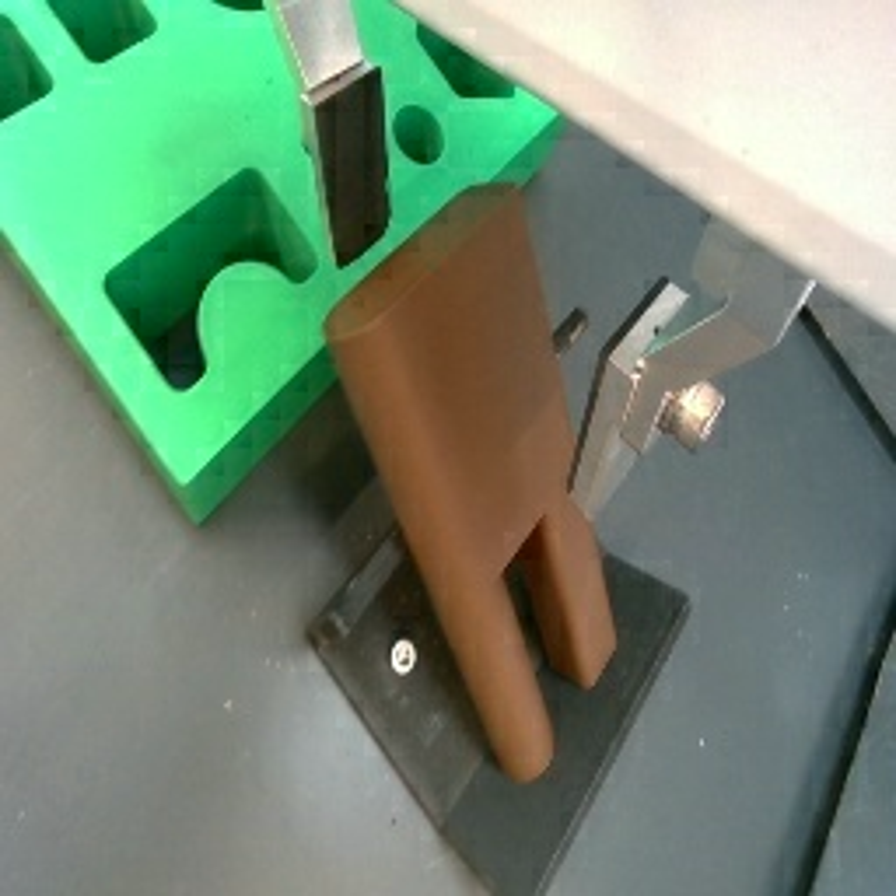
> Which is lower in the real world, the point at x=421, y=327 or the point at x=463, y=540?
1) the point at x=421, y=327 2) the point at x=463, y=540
2
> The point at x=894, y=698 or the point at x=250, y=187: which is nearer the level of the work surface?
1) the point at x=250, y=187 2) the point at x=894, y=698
2
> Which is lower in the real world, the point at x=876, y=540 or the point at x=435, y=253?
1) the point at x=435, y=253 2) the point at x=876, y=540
2
